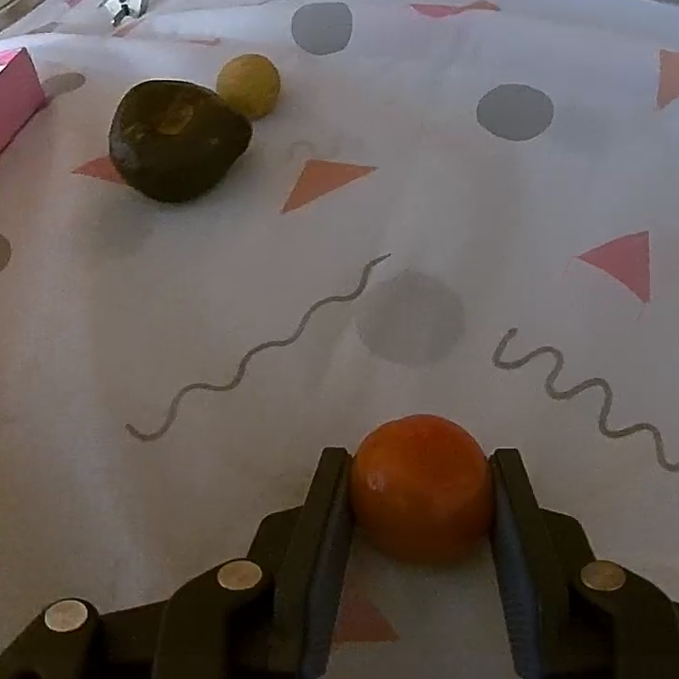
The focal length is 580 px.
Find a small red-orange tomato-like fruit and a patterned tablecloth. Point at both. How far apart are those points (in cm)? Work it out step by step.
Small red-orange tomato-like fruit: pixel (423, 488), depth ≈ 10.4 cm
Patterned tablecloth: pixel (621, 238), depth ≈ 18.1 cm
Offset across the image ≈ 8.6 cm
Depth offset = 18.1 - 10.4 = 7.7 cm
Straight-line distance = √(offset across the image² + depth offset²) = √(8.6² + 7.7²) = 11.5 cm
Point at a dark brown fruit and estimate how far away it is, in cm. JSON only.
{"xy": [178, 141], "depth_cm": 17.3}
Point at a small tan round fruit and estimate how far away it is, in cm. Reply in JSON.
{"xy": [249, 83], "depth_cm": 20.7}
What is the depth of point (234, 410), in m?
0.137
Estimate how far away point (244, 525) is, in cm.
11.8
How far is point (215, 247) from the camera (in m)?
0.173
